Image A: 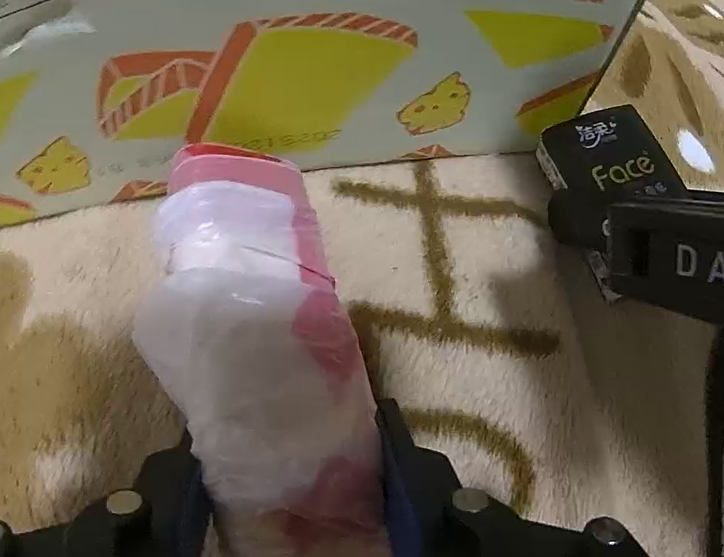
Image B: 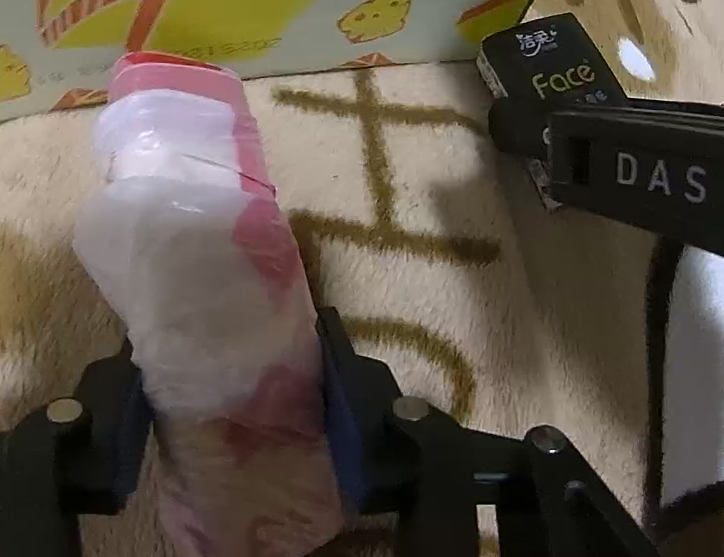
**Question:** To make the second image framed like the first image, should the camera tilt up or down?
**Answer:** up

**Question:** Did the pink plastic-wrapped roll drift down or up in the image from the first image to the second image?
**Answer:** up

